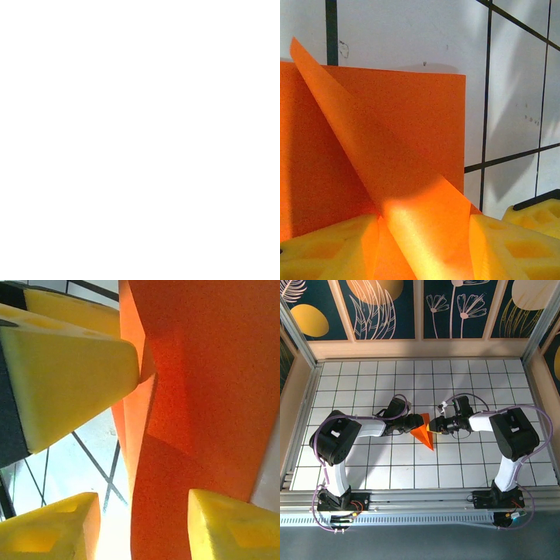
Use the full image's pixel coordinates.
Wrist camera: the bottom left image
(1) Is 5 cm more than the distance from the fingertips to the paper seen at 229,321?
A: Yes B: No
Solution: B
